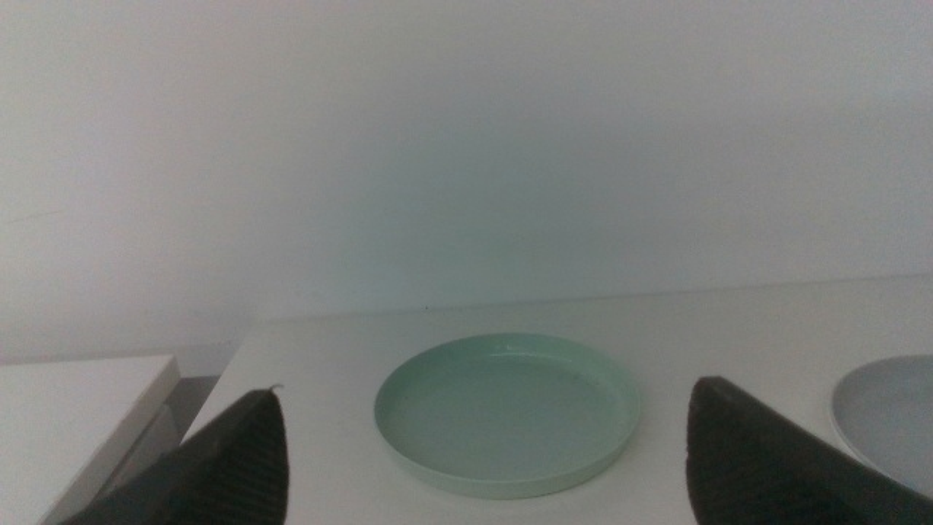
Q1. Before grasping the mint green bowl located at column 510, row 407, should you move the gripper right? Reply YES or NO.
A1. YES.

Q2. Tool tip moves 70 cm along its heading. Still short of the mint green bowl afterwards? Reply YES or NO.
A2. NO.

